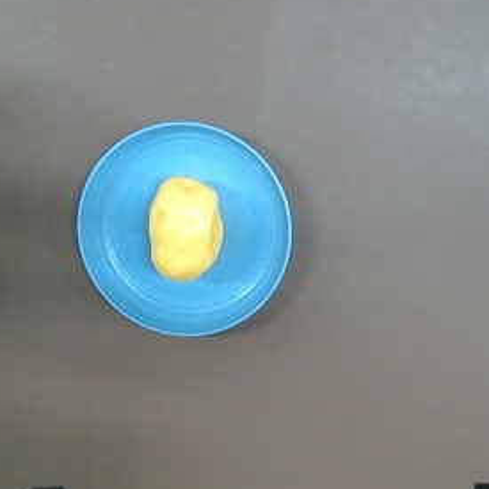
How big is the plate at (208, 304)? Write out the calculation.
True span ≈ 19.9 cm
Edges: (77, 229), (290, 229)
Span in pixels = 290 − 77 = 213 px
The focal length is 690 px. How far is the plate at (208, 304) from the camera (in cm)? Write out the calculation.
Depth = focal length × true span / span in pixels = 690 × 19.9 / 213 = 64.5 cm
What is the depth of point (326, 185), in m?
0.646
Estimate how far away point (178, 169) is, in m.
0.642
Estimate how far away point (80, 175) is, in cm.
65.4
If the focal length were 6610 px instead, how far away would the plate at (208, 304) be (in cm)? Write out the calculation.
Depth = focal length × true span / span in pixels = 6610 × 19.9 / 213 = 617.6 cm
